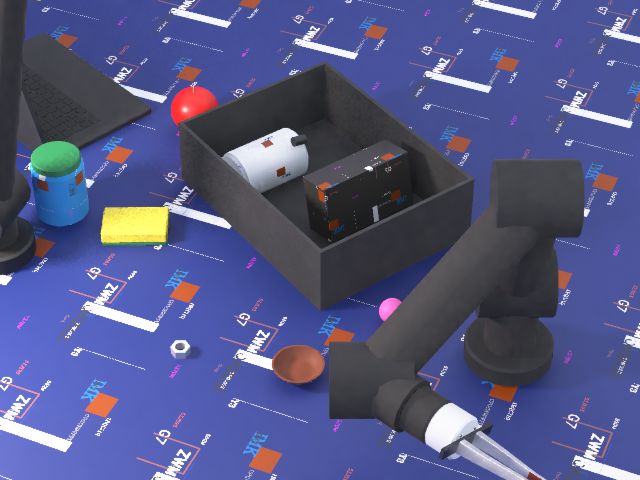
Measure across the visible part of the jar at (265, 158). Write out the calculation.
Real size ~ 8.3 cm
Opposite edges: (257, 139), (277, 185)
Size in the image = sqrt((277 - 257)**2 + (185 - 139)**2) = 50 px
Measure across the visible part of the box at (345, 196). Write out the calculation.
Real size ~ 18.1 cm
Opposite edges: (308, 213), (409, 168)
Size in the image = sqrt((409 - 308)**2 + (213 - 168)**2) = 111 px
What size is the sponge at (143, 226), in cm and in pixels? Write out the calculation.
Real size ~ 10.7 cm
Opposite edges: (102, 226), (168, 226)
Size in the image = 168 - 102 = 66 px
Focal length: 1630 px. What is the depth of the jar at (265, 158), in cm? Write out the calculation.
Depth = focal length * real size / size in the image = 1630 * 8.3 / 50 = 270.6 cm
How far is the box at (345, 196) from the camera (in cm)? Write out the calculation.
Depth = focal length * real size / size in the image = 1630 * 18.1 / 111 = 265.8 cm
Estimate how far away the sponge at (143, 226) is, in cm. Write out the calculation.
Depth = focal length * real size / size in the image = 1630 * 10.7 / 66 = 264.3 cm
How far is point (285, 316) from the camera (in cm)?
250.9
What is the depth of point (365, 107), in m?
2.751
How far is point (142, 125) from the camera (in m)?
2.875
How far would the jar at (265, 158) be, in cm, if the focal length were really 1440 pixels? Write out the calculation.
Depth = focal length * real size / size in the image = 1440 * 8.3 / 50 = 239.0 cm
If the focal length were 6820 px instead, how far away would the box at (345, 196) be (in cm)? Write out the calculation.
Depth = focal length * real size / size in the image = 6820 * 18.1 / 111 = 1112.1 cm
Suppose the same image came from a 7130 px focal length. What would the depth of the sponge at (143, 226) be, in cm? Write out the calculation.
Depth = focal length * real size / size in the image = 7130 * 10.7 / 66 = 1155.9 cm
